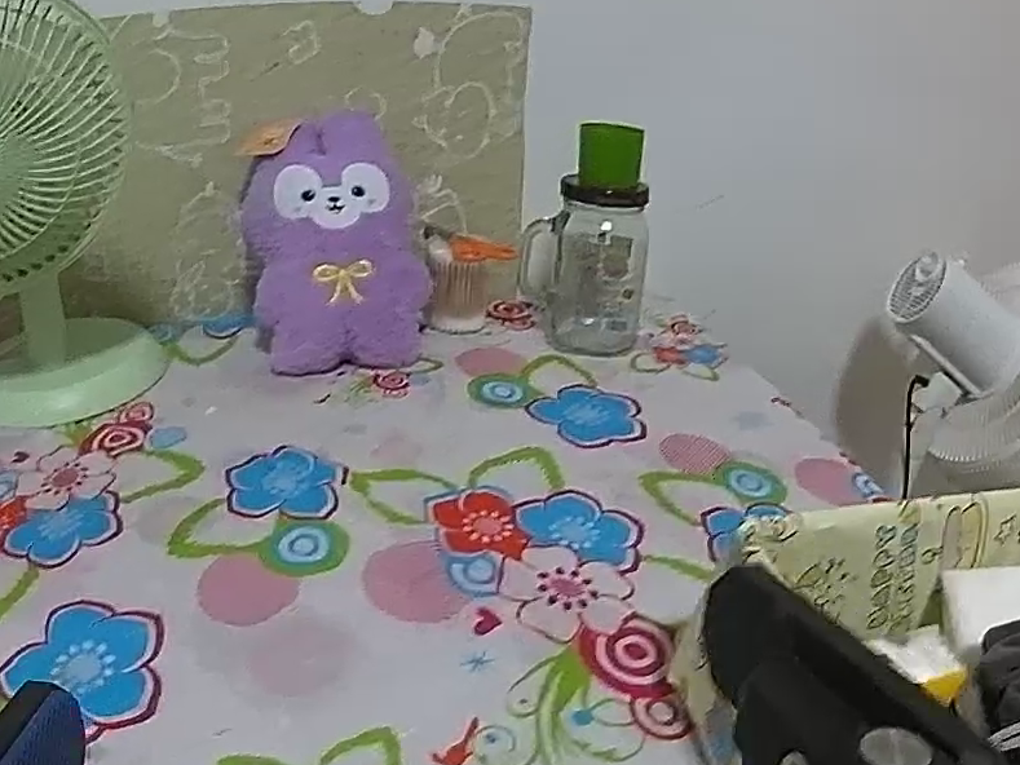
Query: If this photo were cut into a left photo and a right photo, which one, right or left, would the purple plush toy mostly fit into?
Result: left
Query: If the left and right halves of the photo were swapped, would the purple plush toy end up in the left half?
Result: no
